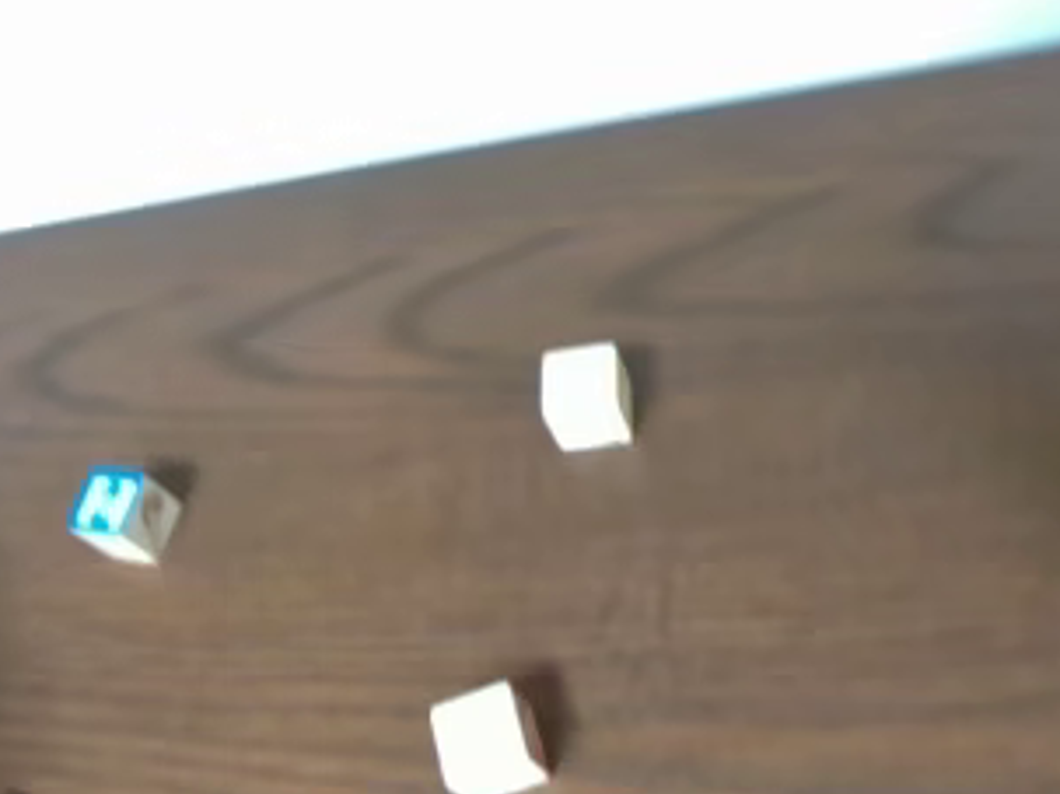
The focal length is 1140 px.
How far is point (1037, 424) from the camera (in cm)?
42.7
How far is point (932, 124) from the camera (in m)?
0.502
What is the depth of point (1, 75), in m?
0.551
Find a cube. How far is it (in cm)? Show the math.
Position in the image: (488, 725)
Edges: (440, 761), (532, 729)
Size in the image = sqrt((532 - 440)**2 + (761 - 729)**2) = 97 px
Real size ~ 3.5 cm
Distance from the camera = focal length * real size / size in the image = 1140 * 3.5 / 97 = 41.1 cm
